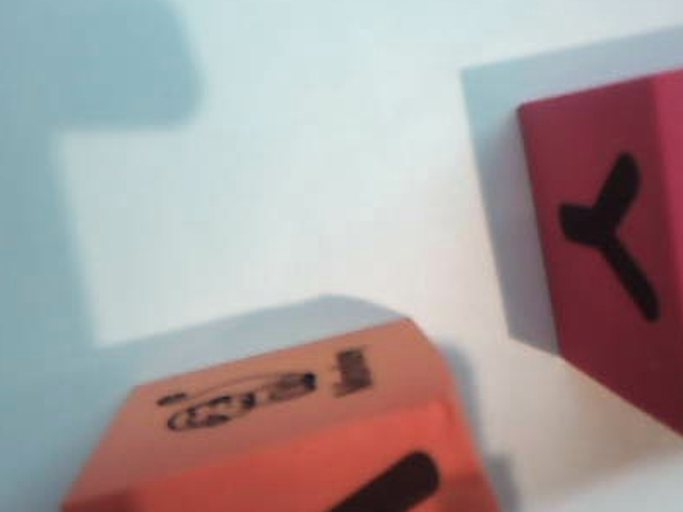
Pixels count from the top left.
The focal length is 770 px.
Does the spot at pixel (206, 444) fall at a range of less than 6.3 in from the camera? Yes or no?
yes
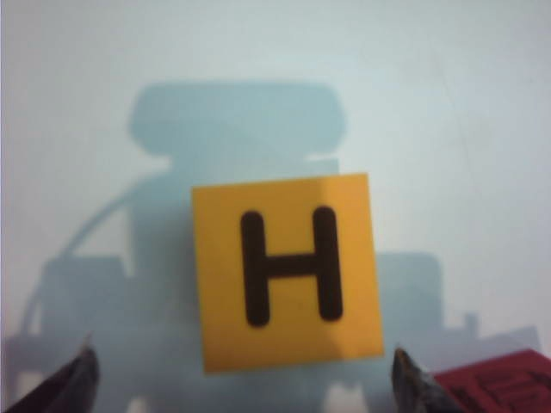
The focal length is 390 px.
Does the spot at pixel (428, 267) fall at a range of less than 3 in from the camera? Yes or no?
no
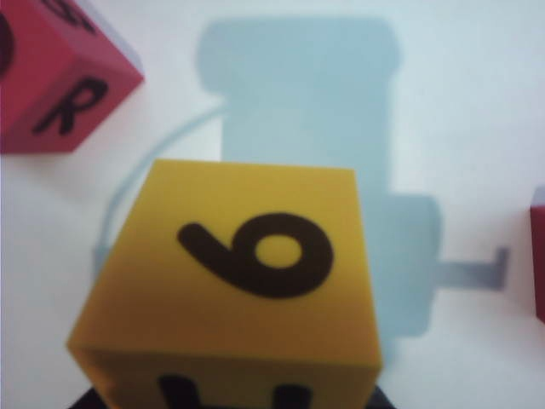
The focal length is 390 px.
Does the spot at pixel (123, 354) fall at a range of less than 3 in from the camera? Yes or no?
yes
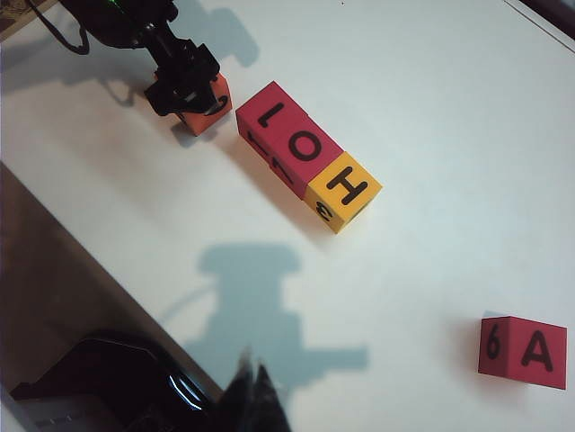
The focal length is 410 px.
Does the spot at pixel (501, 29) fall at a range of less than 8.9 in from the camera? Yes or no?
no
